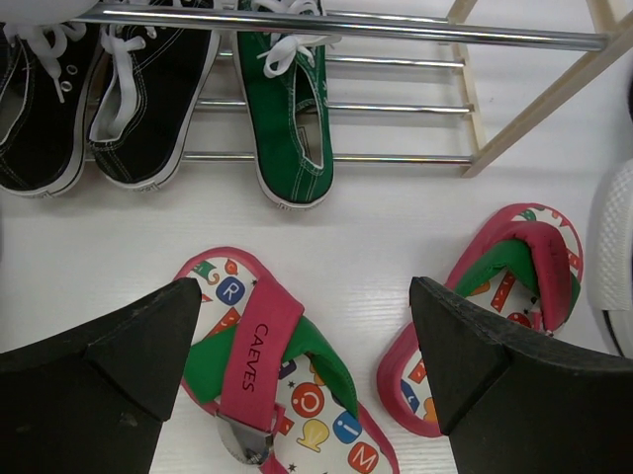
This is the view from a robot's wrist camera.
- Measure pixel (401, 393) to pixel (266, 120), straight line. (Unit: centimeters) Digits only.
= 25.3
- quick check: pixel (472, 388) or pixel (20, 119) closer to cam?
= pixel (472, 388)
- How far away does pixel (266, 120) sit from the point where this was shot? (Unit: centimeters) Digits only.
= 32.8
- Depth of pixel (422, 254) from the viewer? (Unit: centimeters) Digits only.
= 38.9
